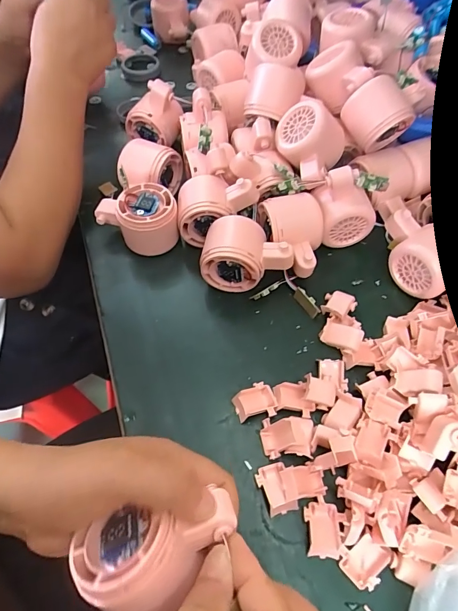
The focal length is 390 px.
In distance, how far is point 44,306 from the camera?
550mm

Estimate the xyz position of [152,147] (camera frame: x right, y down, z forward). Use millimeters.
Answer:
(-81, -168, 418)

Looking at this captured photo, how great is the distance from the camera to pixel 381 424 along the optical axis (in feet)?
0.975

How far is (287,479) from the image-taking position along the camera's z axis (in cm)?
28.2

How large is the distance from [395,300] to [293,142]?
7.30 inches

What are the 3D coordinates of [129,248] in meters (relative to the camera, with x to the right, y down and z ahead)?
(-0.102, -0.058, 0.405)

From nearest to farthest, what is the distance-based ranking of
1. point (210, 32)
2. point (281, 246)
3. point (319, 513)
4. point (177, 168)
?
point (319, 513) < point (281, 246) < point (177, 168) < point (210, 32)

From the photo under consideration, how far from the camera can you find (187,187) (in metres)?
0.398

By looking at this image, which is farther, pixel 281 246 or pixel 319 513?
pixel 281 246

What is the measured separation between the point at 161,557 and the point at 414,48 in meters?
0.543

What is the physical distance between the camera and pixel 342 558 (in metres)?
0.262

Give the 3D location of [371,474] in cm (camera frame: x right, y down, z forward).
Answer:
(10.0, 11.8, 27.6)

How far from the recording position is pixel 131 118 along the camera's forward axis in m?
0.459

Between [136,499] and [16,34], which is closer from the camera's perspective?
[136,499]

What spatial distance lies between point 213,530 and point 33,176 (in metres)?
0.360

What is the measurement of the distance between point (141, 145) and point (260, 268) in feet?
0.635

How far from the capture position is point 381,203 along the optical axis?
0.411 metres

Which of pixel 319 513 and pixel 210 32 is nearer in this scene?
pixel 319 513

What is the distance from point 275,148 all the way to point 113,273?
214 millimetres

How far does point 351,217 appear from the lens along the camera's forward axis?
14.69 inches

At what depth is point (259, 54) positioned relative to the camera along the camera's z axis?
42.8 cm

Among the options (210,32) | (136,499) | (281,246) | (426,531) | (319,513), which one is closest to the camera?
(136,499)

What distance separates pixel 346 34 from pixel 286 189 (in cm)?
19.1
